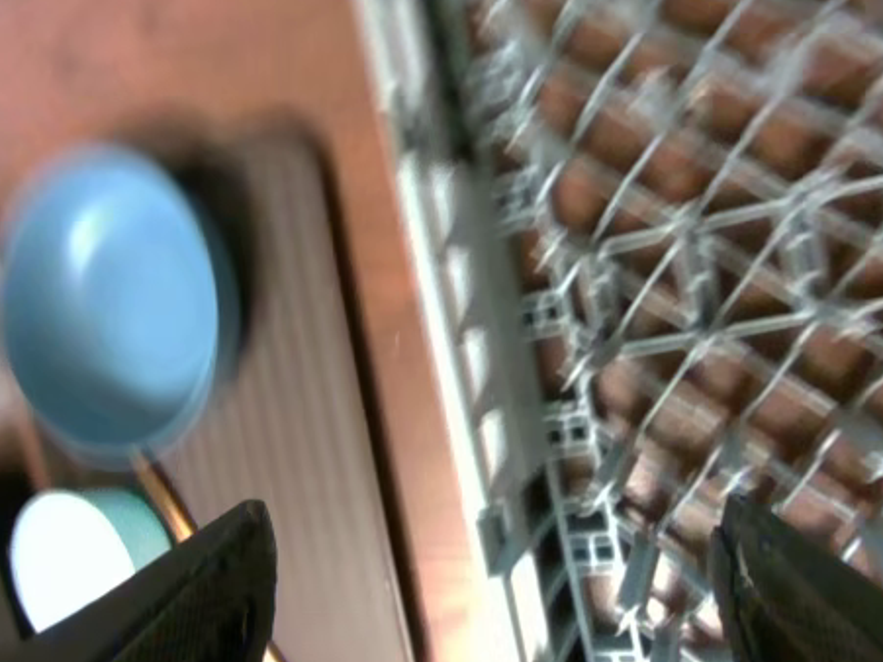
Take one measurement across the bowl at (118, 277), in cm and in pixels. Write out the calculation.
Actual span ≈ 19.8 cm
Edges: (47, 169), (181, 437)
Span in the image = √((181 − 47)² + (437 − 169)²) = 300 px
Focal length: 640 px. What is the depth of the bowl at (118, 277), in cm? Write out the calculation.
Distance from the camera = focal length × actual span ÷ span in the image = 640 × 19.8 ÷ 300 = 42.2 cm
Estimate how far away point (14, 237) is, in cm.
43.8
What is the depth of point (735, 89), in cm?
31.1
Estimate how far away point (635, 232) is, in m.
0.329
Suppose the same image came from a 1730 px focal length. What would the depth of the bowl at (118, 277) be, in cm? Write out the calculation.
Distance from the camera = focal length × actual span ÷ span in the image = 1730 × 19.8 ÷ 300 = 114.2 cm
